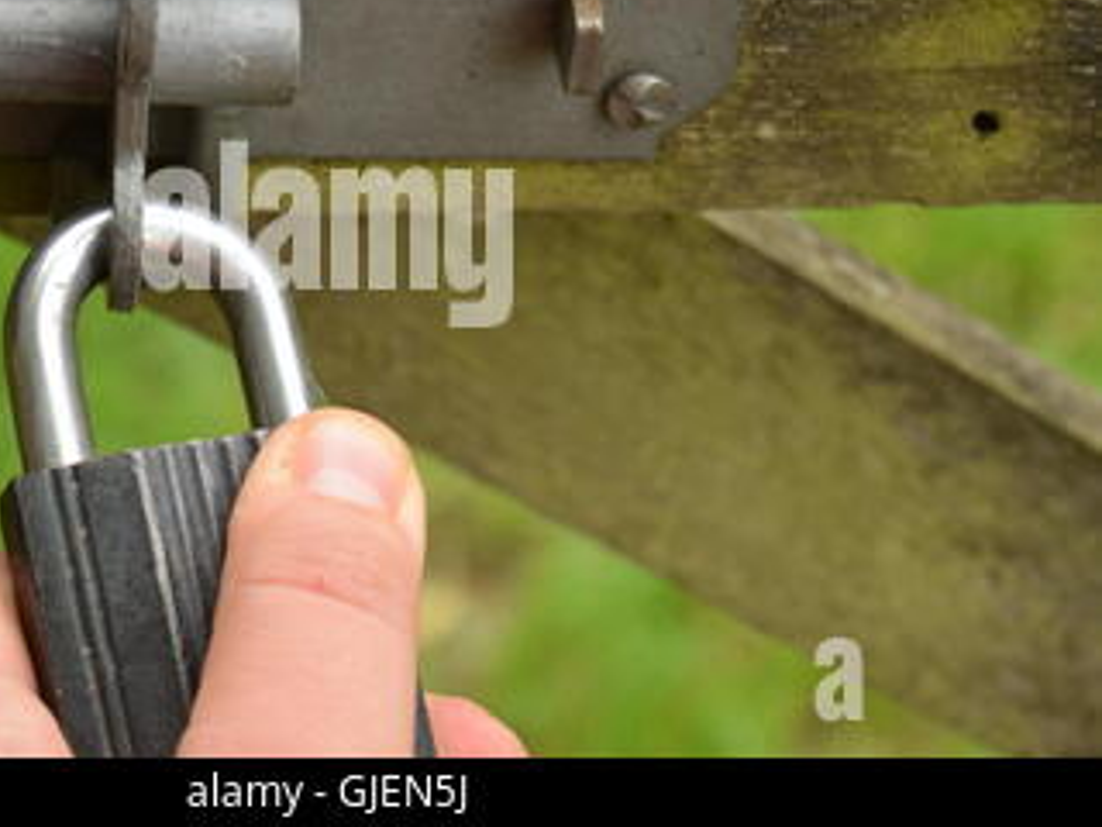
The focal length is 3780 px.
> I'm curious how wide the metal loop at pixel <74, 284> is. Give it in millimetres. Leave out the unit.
35
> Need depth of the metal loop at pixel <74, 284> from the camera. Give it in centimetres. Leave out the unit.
46.5
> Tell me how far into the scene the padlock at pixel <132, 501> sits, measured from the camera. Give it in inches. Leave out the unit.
17.4
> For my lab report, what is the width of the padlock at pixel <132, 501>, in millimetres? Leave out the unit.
54
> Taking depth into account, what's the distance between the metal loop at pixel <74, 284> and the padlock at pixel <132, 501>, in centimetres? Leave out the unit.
3.5
